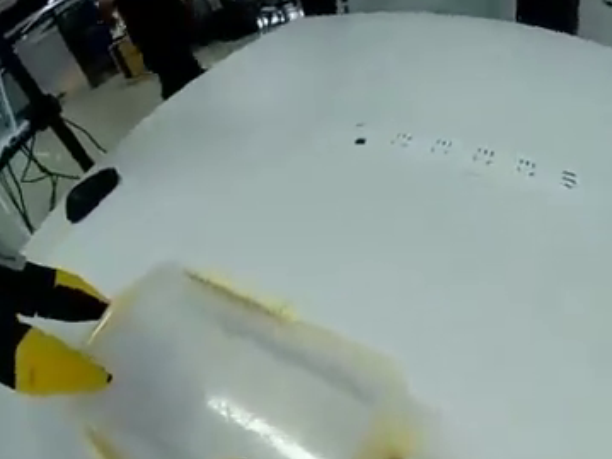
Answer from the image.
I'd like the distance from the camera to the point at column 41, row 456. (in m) Estimated at 0.212 m.
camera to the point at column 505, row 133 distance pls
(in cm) It's 33.1 cm away.
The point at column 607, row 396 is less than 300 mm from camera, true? Yes
